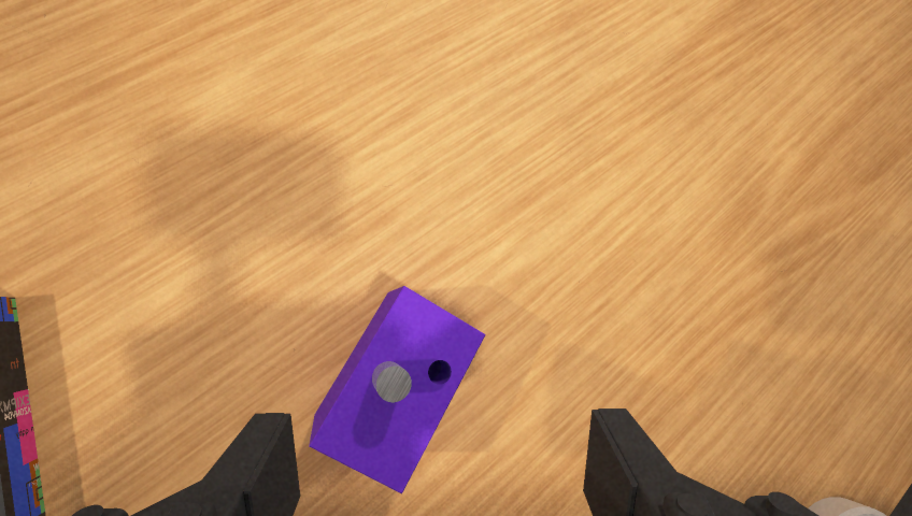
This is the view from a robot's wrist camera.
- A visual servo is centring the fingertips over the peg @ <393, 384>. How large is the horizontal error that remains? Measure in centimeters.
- 0.7 centimetres.
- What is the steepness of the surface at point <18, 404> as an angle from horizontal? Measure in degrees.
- 90 degrees.
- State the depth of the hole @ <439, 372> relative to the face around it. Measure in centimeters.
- 1.9 centimetres.
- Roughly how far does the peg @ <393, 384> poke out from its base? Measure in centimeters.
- 1.8 centimetres.
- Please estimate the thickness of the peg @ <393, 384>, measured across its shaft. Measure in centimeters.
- 1.3 centimetres.
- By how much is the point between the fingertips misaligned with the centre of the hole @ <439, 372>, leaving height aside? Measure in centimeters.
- 2.1 centimetres.
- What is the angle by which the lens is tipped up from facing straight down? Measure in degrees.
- 17 degrees.
